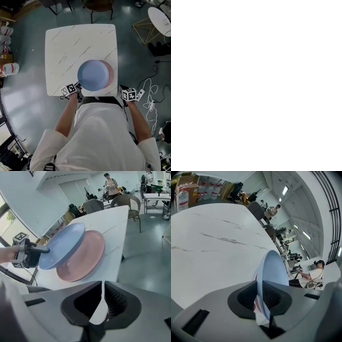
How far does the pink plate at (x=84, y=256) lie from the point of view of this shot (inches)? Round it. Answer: 11 inches.
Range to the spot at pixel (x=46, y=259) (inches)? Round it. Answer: 12 inches.
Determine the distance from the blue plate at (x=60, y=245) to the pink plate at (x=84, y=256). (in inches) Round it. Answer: 5 inches.
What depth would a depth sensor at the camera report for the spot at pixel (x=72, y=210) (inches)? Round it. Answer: 120 inches.
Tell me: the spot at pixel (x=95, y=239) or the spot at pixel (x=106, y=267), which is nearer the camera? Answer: The spot at pixel (x=106, y=267).
